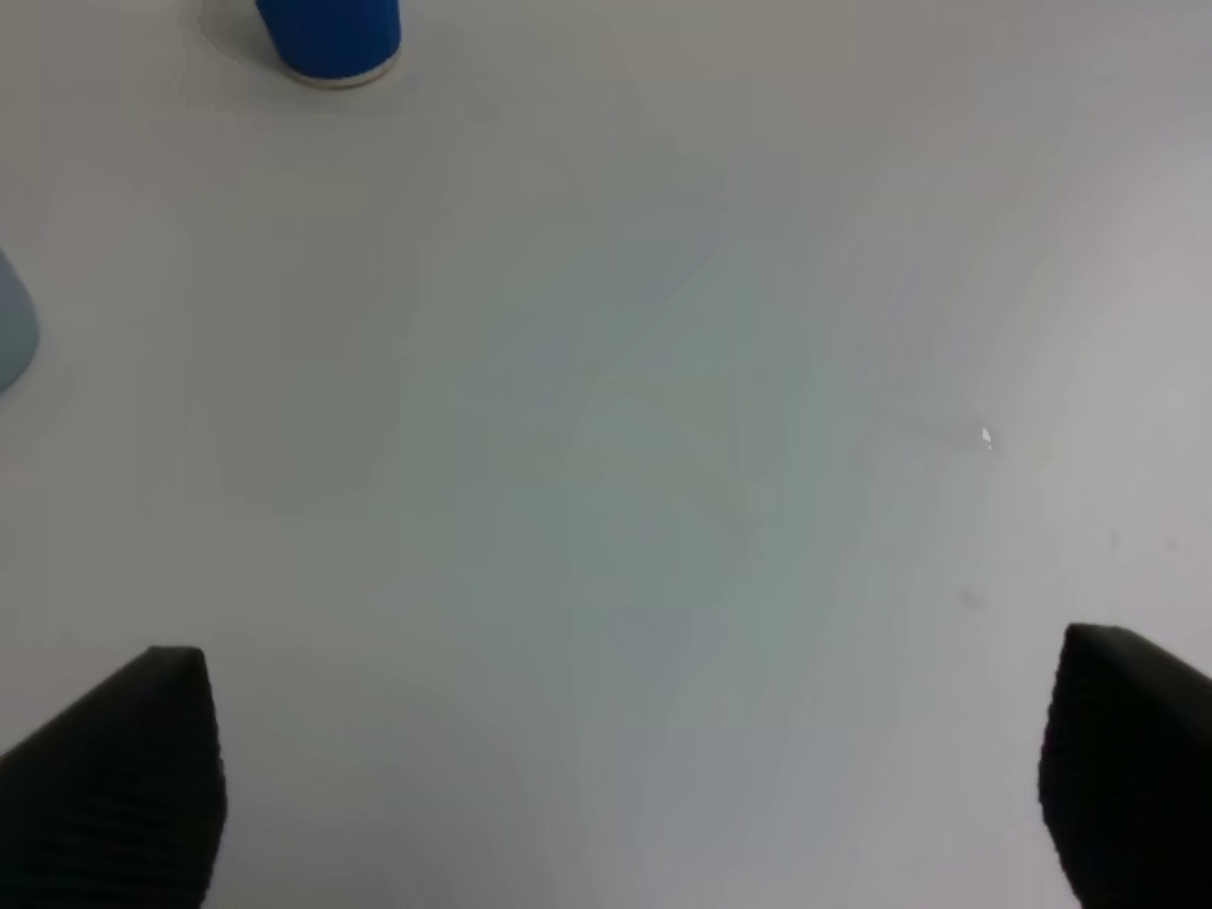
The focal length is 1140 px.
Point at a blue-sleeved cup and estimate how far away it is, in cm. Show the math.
Pixel: (334, 42)
Opposite edges: (275, 44), (400, 44)
Size in the image = 400 - 275 = 125 px
Physical size ≈ 5.7 cm
Depth = focal length × physical size / size in the image = 1140 × 5.7 / 125 = 52.0 cm
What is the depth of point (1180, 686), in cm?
10.6
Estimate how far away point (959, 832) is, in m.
0.320
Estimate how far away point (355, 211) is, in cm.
48.7
